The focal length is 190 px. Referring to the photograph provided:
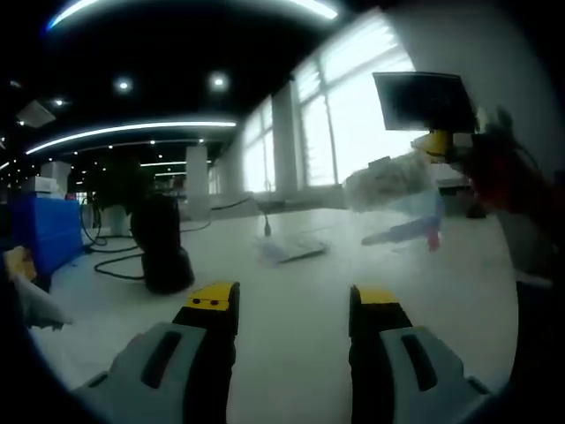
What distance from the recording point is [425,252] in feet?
1.059

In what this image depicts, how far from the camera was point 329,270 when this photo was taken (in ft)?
1.073
